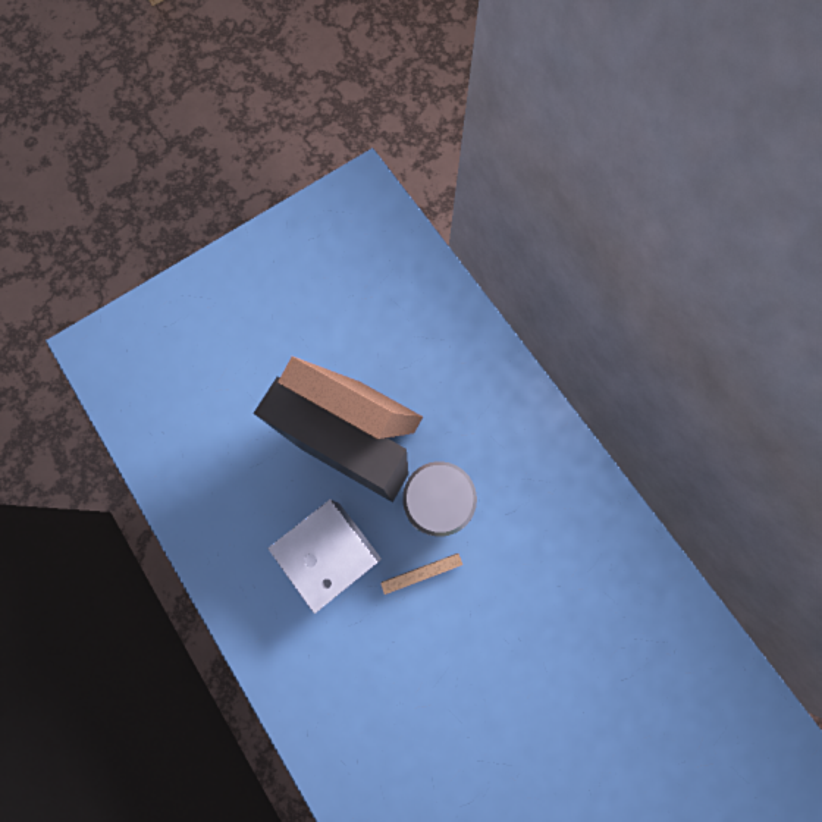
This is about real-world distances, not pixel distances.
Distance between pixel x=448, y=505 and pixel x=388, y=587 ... 138 mm
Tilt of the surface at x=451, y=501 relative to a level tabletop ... 0 deg
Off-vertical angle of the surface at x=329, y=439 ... 90 deg
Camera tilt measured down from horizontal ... 77 deg
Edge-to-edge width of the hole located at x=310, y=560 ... 13 mm
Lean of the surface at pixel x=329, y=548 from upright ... 90 deg
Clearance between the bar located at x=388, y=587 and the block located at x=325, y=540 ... 20 mm
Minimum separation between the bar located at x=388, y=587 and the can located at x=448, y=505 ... 24 mm
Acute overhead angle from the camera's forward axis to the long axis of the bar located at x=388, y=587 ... 71 deg
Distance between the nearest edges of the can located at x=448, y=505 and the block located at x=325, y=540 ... 52 mm
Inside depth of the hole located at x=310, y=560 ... 4 mm
